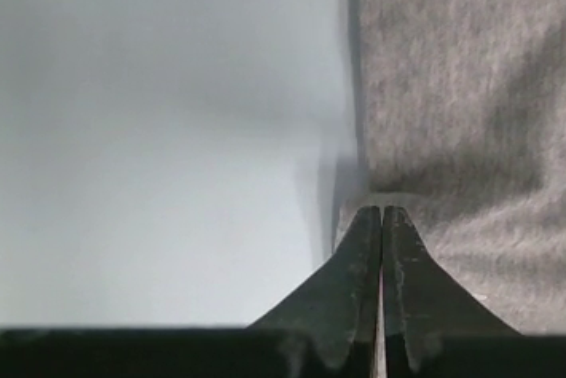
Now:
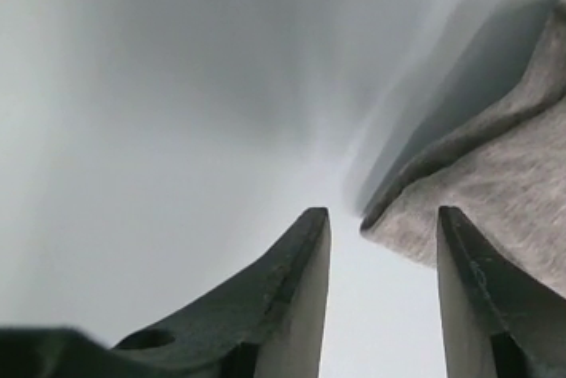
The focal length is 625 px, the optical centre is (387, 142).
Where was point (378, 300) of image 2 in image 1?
hidden
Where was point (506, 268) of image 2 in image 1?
on the gripper
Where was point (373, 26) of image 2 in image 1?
[91, 122]
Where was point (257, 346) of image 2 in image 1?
on the gripper
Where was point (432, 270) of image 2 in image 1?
hidden
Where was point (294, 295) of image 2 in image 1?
on the gripper
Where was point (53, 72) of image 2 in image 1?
out of view
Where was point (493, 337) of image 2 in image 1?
on the gripper
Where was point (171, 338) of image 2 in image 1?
on the gripper
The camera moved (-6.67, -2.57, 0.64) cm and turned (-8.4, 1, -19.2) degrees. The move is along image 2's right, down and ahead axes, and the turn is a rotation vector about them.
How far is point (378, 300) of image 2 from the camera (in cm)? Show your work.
Same point in image 1: hidden, so can't triangulate
Depth ~ 21.1 cm
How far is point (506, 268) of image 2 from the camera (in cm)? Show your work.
Same point in image 1: it moves with the camera, so can't triangulate
Depth ~ 10.4 cm
